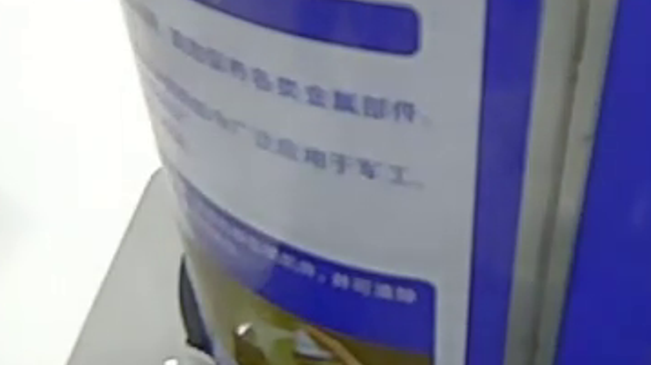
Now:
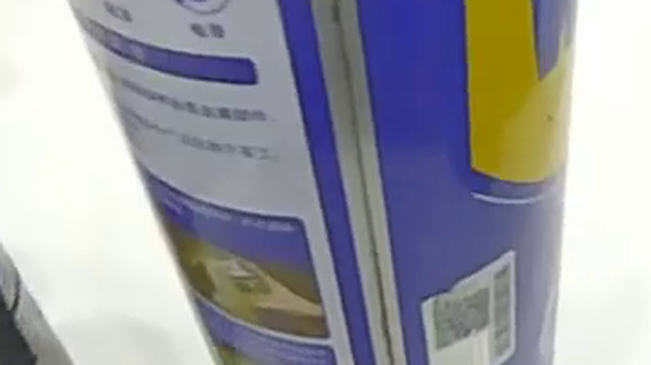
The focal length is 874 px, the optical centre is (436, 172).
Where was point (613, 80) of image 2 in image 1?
hidden
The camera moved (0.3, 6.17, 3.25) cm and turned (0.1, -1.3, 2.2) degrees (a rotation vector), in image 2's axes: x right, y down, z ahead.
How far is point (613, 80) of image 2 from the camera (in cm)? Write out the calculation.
In image 1: hidden, so can't triangulate
Estimated depth ≈ 29.5 cm
